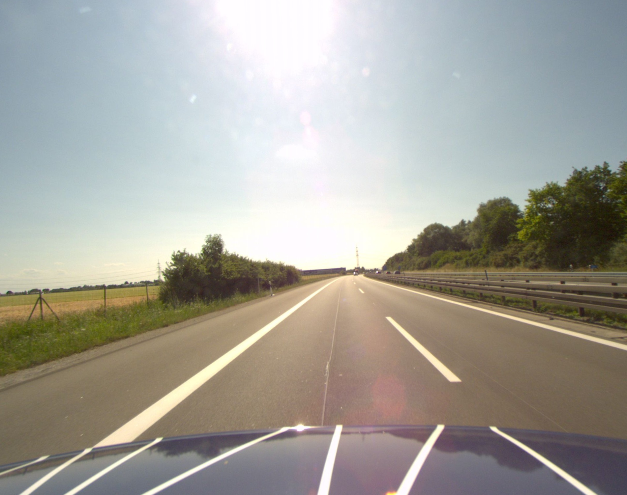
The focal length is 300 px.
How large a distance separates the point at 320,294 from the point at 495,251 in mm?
42955

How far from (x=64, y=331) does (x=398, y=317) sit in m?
9.59

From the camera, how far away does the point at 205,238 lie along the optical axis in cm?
2175

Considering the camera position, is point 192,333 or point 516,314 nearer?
point 192,333

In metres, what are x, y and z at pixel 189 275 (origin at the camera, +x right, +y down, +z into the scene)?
(-7.19, 1.70, 18.18)

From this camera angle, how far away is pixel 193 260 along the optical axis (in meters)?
17.8

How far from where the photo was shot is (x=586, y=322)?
7278 millimetres

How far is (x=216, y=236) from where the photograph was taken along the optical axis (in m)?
21.9

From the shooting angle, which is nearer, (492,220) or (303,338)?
(303,338)

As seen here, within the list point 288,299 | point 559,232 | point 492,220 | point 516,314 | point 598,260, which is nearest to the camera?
point 516,314

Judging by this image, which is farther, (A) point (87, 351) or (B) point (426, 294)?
(B) point (426, 294)

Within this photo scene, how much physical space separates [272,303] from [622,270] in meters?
28.8

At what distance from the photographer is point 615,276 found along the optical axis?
19.6 m

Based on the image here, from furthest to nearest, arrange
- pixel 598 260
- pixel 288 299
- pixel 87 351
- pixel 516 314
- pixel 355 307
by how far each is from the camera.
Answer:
pixel 598 260
pixel 288 299
pixel 355 307
pixel 516 314
pixel 87 351

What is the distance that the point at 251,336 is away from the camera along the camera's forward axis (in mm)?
8124

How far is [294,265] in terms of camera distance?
48.0 meters

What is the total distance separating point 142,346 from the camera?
7.60 m

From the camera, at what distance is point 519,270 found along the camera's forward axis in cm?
3808

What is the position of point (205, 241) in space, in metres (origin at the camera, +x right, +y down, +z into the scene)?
(-7.33, -0.27, 21.57)

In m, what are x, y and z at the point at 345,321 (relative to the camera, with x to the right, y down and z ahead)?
(1.07, 2.49, 9.73)

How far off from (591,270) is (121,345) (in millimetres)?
35049

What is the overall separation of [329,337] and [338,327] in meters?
1.46

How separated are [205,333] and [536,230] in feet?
130
